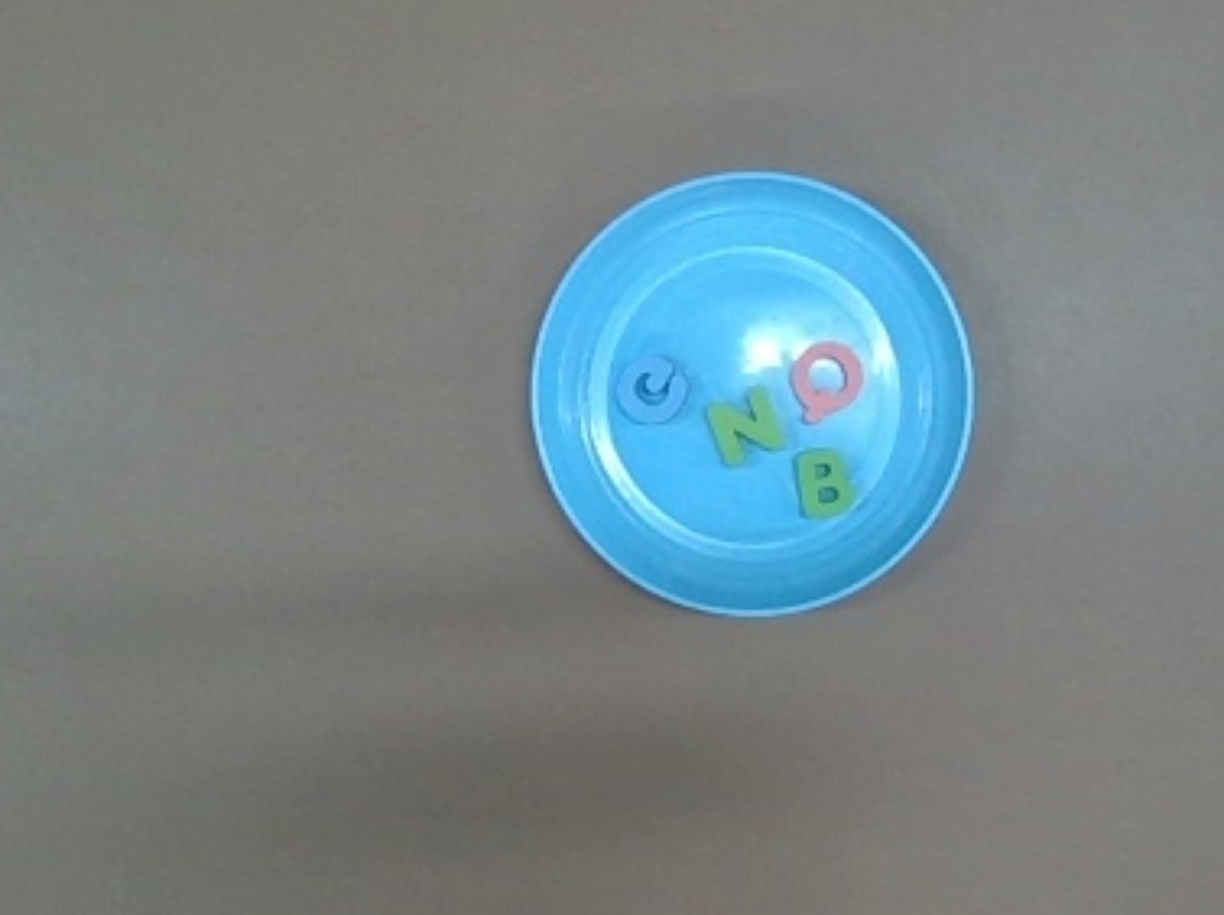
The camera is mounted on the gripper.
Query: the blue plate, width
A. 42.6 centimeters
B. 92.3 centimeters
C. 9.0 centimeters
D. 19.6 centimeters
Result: D.
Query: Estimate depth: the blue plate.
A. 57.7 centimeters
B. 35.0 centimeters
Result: A.
